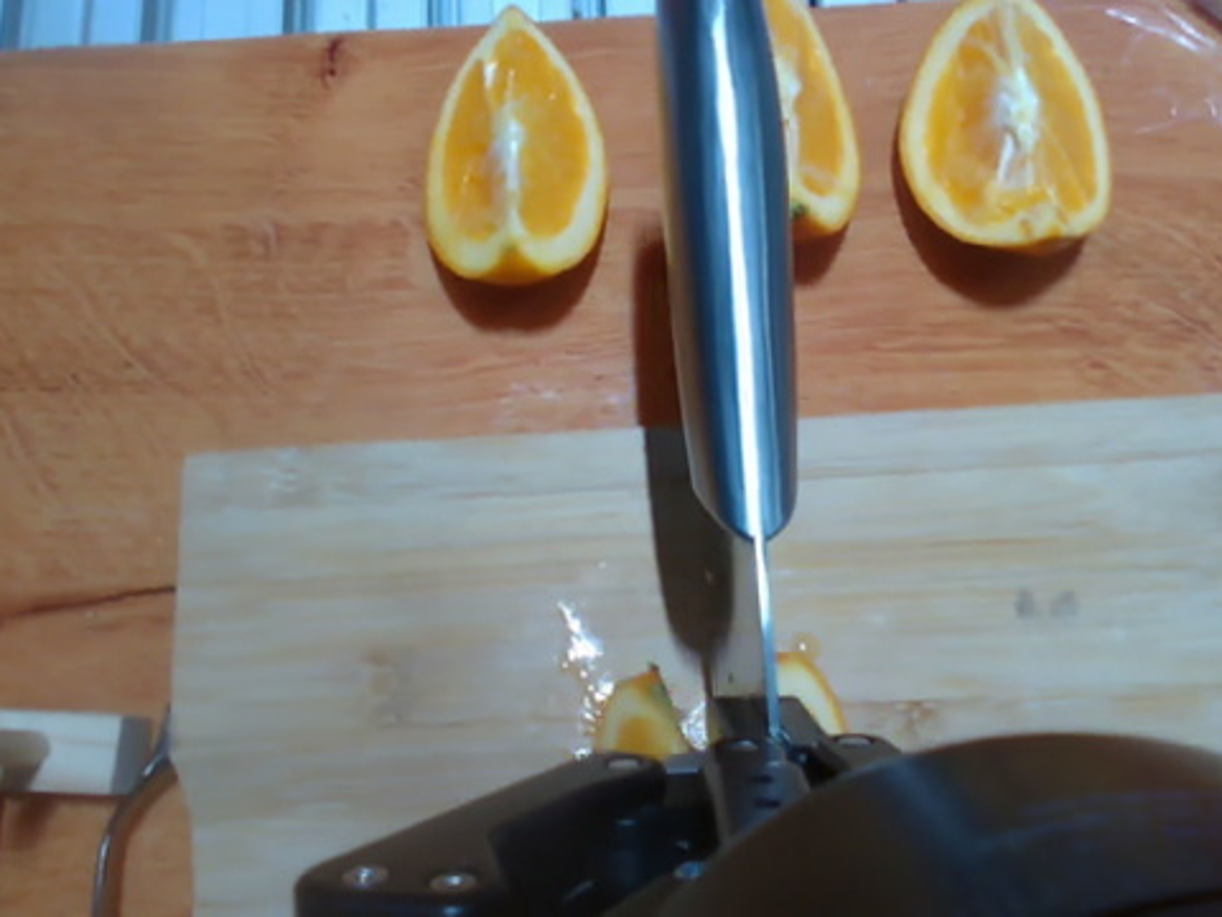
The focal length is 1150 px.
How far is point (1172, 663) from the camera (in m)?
0.280
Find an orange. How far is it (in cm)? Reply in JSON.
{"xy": [520, 156], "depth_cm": 30.4}
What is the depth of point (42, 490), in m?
0.321
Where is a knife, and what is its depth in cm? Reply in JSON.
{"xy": [729, 243], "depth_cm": 20.3}
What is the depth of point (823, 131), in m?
0.312
